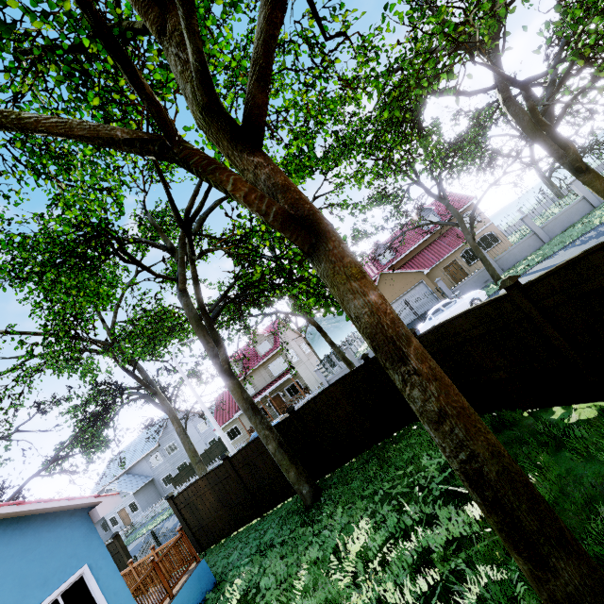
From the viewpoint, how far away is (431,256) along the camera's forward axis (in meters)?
32.1

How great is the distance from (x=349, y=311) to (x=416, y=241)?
110 ft

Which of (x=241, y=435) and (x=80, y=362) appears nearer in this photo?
(x=80, y=362)

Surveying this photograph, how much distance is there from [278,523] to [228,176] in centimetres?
1042

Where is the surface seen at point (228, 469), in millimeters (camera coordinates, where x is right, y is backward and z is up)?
(-2774, -11453, -6353)

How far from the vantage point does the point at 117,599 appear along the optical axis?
6.86m

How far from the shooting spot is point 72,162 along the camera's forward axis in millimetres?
7254

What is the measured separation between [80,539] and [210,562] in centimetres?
526

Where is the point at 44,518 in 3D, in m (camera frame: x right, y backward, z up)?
(-5.77, -6.78, -4.86)

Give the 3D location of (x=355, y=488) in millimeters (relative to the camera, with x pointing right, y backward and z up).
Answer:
(1451, -8219, -5073)

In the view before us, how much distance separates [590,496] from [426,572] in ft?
8.45

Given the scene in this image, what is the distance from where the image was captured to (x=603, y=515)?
3.58m

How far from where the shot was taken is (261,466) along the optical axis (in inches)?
438

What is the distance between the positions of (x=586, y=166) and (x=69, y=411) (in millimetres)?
44268

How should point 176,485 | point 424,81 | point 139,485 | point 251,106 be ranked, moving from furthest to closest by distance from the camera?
1. point 139,485
2. point 176,485
3. point 424,81
4. point 251,106

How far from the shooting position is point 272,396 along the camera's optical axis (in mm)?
33062

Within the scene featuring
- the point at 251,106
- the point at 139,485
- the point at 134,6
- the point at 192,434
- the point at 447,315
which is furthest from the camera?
the point at 192,434

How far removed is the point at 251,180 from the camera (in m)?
3.54

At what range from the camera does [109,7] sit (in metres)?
4.71

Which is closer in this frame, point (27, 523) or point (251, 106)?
point (251, 106)

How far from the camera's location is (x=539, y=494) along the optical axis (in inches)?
103

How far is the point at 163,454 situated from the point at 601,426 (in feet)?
147

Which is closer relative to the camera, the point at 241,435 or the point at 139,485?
the point at 241,435
